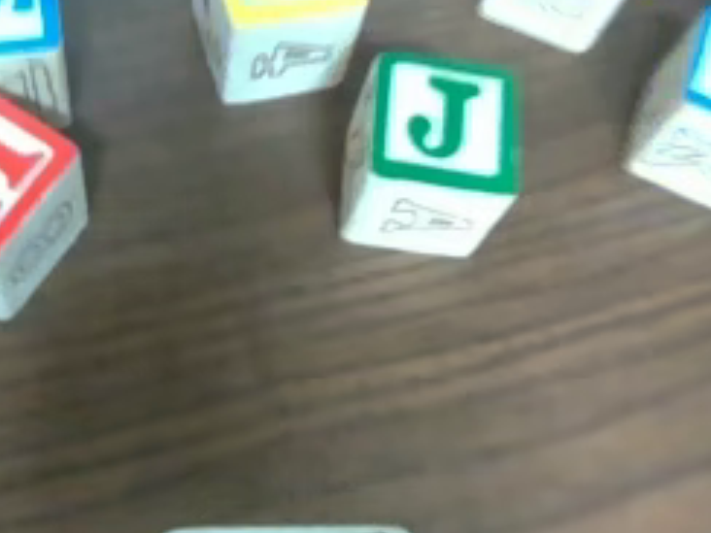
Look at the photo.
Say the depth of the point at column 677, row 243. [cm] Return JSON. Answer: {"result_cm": 23.2}
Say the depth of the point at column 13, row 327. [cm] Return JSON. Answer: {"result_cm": 19.1}
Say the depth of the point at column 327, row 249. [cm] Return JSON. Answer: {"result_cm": 21.3}
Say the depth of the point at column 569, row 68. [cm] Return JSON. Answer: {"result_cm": 24.6}
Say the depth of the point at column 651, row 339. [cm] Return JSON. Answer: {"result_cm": 22.0}
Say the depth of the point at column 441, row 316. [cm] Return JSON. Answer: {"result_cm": 21.2}
